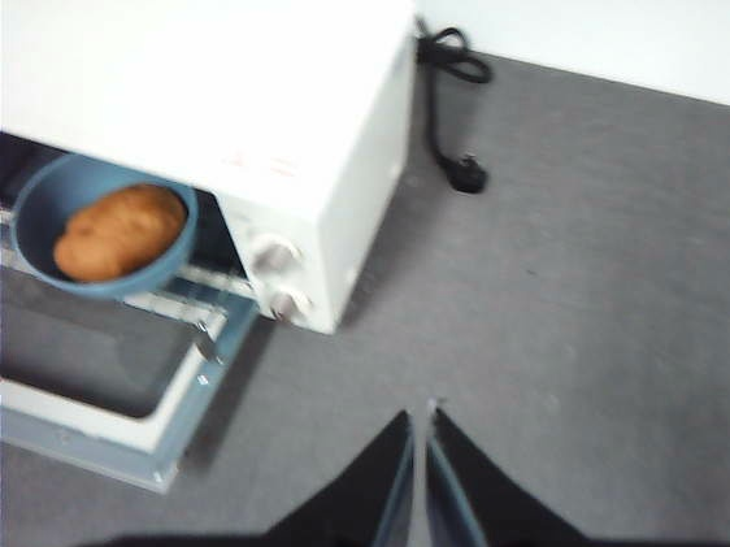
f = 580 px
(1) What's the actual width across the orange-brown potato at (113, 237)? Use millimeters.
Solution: 56
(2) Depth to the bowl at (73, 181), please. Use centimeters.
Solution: 42.8
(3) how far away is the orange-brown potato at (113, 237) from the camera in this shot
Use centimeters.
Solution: 39.6
